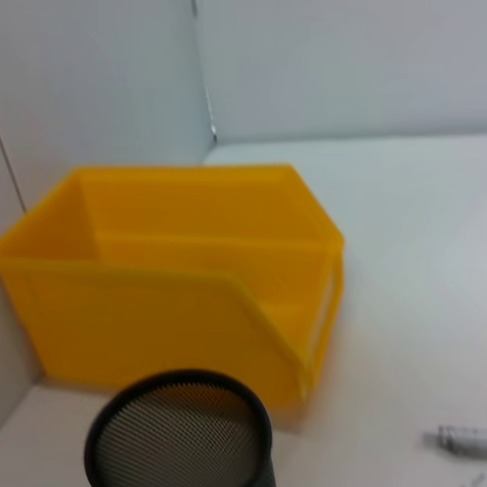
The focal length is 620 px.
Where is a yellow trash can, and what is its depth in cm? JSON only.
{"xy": [171, 285], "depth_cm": 35.7}
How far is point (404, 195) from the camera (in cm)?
60.9
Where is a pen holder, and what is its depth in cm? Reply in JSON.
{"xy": [181, 431], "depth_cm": 31.5}
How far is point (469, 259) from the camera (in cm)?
50.4
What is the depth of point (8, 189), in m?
0.442
